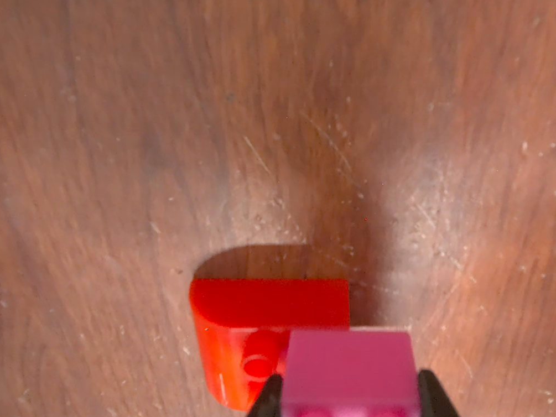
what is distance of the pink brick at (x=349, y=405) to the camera around 80 millimeters
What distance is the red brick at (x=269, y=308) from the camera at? around 112 millimeters
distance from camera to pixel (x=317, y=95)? around 94 millimeters
